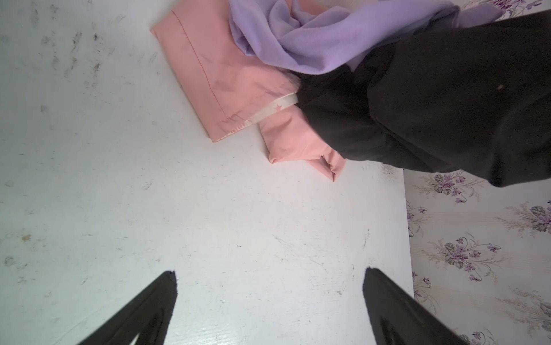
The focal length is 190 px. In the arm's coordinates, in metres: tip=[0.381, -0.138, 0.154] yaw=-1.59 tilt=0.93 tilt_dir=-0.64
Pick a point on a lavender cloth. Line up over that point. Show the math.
Lavender cloth: pixel (307, 43)
Where the gripper would land: (184, 249)
Error right in the image ≈ 0.062 m
Error up in the image ≈ 0.185 m
Image right, in the arm's axes = (cos(yaw), sin(yaw)) = (cos(-1.59), sin(-1.59)) = (-0.019, -1.000)
Image up, in the arm's axes = (-sin(yaw), cos(yaw)) = (1.000, -0.019)
Move = error right * image right + error up * image up = 0.062 * (-0.019, -1.000) + 0.185 * (1.000, -0.019) = (0.184, -0.066) m
New position = tip + move = (0.381, -0.138) + (0.184, -0.066) = (0.565, -0.204) m
Distance to move = sqrt(0.184^2 + (-0.066)^2) = 0.195 m
Lined up already (within 0.02 m)? 0.195 >= 0.02, so no
